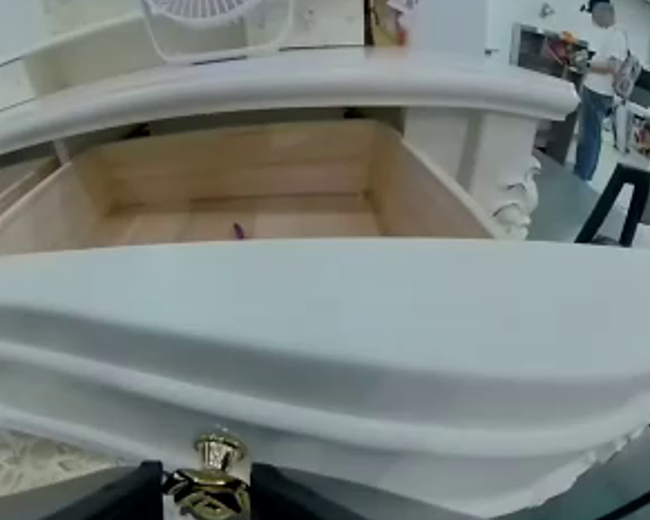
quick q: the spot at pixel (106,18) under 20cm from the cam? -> No
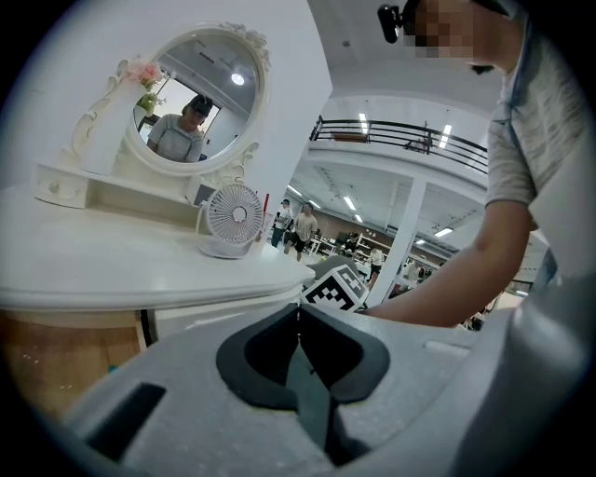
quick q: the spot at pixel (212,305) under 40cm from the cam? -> Yes
